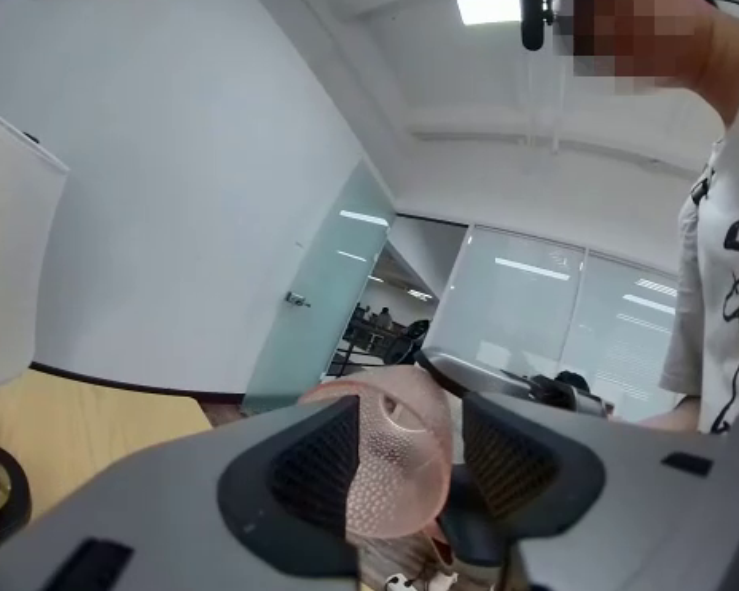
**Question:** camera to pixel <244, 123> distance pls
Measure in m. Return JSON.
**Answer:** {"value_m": 1.21}

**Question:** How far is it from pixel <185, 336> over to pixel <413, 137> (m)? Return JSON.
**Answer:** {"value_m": 3.04}

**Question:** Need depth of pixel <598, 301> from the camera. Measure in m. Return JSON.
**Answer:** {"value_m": 1.45}

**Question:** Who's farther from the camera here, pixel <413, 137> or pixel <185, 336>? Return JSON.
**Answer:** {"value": "pixel <413, 137>"}

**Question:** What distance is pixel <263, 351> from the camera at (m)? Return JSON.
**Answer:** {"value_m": 1.84}

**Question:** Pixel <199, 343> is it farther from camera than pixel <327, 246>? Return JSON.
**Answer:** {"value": false}

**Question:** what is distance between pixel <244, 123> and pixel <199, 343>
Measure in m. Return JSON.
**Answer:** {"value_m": 1.40}

